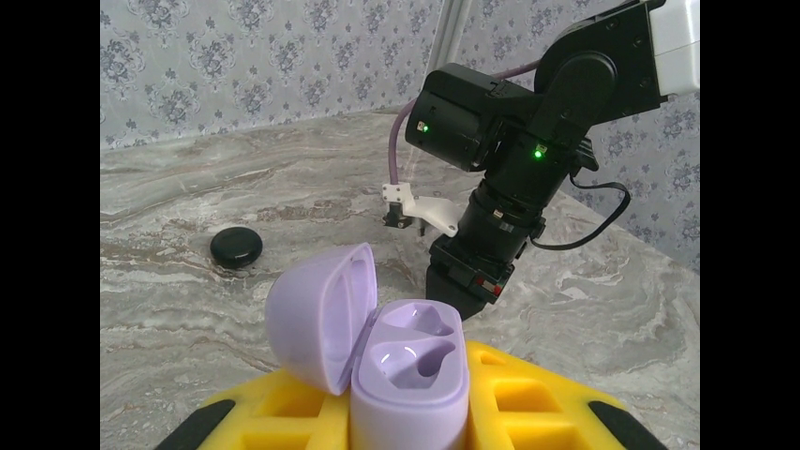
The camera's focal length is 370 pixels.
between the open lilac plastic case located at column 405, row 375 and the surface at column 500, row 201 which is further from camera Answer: The surface at column 500, row 201
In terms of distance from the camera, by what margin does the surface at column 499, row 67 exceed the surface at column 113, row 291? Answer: Approx. 432mm
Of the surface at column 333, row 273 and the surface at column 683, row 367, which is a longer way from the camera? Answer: The surface at column 683, row 367
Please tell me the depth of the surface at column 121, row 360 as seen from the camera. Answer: Approx. 277mm
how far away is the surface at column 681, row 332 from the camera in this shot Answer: Approx. 442mm
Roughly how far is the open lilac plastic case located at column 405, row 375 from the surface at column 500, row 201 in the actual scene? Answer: Approx. 232mm
